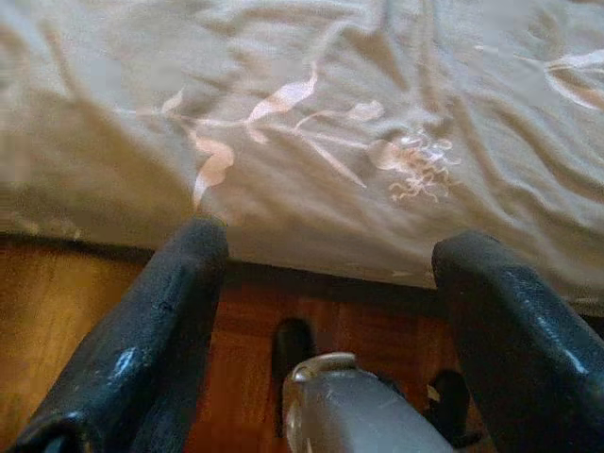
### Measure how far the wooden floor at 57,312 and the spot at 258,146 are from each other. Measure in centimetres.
59.6 cm.

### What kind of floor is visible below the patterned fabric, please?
A brown wooden floor

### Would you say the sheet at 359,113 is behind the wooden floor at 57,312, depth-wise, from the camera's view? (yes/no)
No.

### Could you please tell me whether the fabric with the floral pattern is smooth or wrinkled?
Slightly wrinkled

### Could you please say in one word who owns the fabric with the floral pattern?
Unknown

